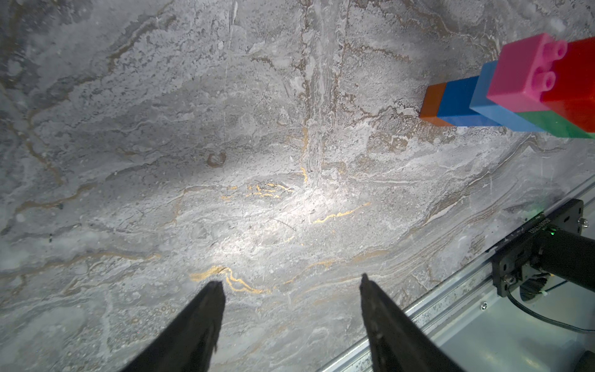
Operator: How far ahead of the fingertips, along the gripper's axis, is the orange brick at (433, 103), in metres? Just the number.
Robot: 0.148
Operator: How far ahead of the fingertips, along the gripper's axis, is the light blue brick at (496, 112), in metres? Just the number.
Robot: 0.091
Operator: How far do I need to slide sideways to line up with the orange brick at (433, 103), in metres? Just the number. Use signs: + is right.
Robot: 0.136
Operator: Horizontal and vertical move so the jaws point at the light blue brick at (496, 112), in metres? Just the number. Use signs: + is right and down.
Robot: [0.147, -0.059]
Operator: In the end effector frame, what up/down move lines me up with the orange brick at (433, 103), in metres? Just the number. Use signs: + is down.
Robot: -0.056
